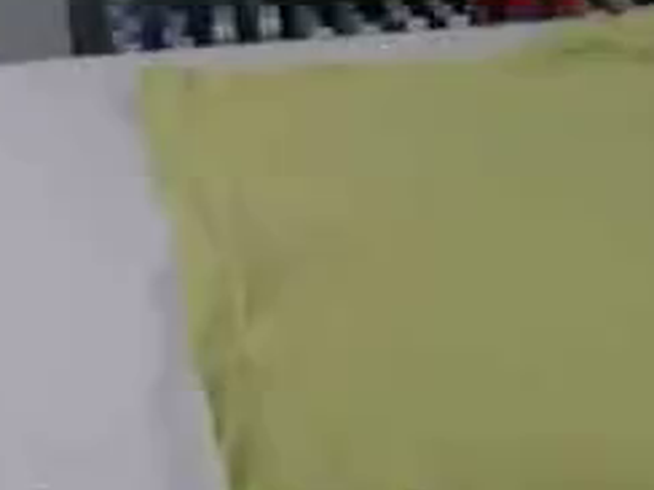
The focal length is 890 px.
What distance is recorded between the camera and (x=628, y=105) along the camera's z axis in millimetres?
526

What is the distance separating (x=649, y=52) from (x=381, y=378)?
0.396m

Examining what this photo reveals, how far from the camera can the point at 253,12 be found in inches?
55.98

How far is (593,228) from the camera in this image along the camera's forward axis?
400mm

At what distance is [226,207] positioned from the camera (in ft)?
1.329

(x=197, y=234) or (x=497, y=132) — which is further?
(x=497, y=132)

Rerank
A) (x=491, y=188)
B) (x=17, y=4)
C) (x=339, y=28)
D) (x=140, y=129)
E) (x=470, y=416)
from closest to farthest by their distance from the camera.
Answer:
(x=470, y=416), (x=491, y=188), (x=140, y=129), (x=339, y=28), (x=17, y=4)

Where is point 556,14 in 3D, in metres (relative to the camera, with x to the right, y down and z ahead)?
(0.343, -0.353, 1.460)

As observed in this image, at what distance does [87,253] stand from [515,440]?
7.53 inches

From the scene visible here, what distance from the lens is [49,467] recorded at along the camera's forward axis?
0.257m

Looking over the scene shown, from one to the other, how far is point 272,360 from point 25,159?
219 millimetres

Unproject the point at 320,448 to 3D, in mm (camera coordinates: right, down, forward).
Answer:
(-3, 62, 269)

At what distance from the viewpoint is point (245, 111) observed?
19.94 inches

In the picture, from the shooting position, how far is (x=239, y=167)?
1.454 ft

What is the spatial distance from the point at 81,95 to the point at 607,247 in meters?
0.315

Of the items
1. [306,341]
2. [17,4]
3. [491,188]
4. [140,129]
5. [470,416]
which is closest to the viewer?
[470,416]

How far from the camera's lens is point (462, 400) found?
0.292 meters

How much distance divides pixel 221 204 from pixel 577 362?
173mm

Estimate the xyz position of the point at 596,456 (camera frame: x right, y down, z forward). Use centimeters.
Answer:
(7.8, 6.3, 27.4)

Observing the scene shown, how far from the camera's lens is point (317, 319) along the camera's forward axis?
1.078 feet

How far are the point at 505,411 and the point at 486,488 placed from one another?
0.122 ft

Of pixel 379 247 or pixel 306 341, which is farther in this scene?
pixel 379 247
